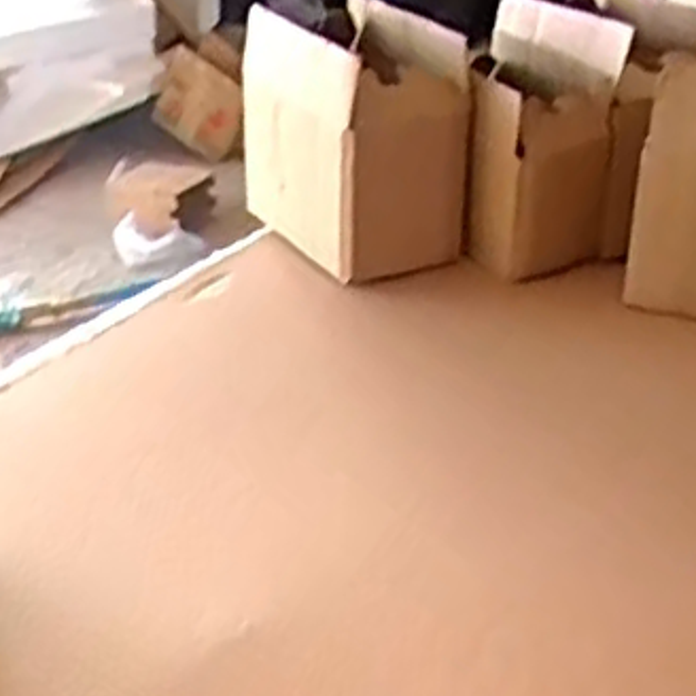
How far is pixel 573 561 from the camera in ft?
3.521

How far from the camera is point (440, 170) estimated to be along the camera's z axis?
1.192m

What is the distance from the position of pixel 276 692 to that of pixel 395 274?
1.838ft

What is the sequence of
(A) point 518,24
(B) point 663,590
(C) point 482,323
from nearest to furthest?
1. (B) point 663,590
2. (C) point 482,323
3. (A) point 518,24

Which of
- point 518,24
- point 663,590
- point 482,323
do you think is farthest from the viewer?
point 518,24

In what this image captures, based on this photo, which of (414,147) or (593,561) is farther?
(414,147)

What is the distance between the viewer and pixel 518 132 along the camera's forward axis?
1.176 metres

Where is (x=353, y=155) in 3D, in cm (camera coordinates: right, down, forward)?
(0.4, -18.3, 117.5)

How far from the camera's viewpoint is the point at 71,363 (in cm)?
108.8

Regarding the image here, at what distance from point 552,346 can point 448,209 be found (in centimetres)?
17.7

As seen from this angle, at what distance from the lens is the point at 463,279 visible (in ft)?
3.948

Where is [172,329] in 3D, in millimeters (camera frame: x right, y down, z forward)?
(-175, -18, 1186)

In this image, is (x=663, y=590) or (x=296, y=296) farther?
(x=296, y=296)

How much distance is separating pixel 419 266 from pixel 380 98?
0.164 metres

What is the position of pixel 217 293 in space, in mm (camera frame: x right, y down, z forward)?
(-134, -55, 1220)

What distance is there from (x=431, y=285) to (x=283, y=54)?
0.897ft

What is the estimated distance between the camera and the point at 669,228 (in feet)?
4.328

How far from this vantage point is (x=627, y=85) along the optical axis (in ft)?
4.008

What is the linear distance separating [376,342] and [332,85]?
0.249 metres

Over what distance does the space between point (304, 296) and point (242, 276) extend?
0.068m

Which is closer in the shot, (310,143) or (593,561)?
(593,561)

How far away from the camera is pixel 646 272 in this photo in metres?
1.402

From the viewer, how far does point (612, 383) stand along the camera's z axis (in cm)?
108.7
